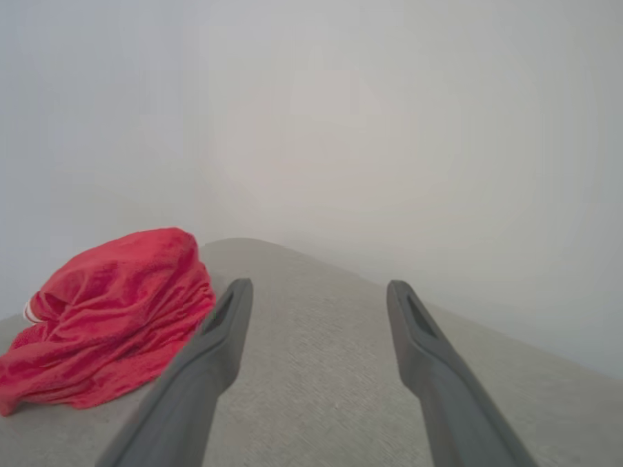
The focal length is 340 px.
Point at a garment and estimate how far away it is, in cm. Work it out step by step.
Position in the image: (120, 307)
Opposite edges: (63, 265), (127, 392)
Size in pixels = sqrt((127 - 63)**2 + (392 - 265)**2) = 142 px
Physical size ~ 13.3 cm
Distance from the camera = focal length * physical size / size in pixels = 340 * 13.3 / 142 = 31.8 cm
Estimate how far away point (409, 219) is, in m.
0.520
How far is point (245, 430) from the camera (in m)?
0.252
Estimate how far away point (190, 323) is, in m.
0.335
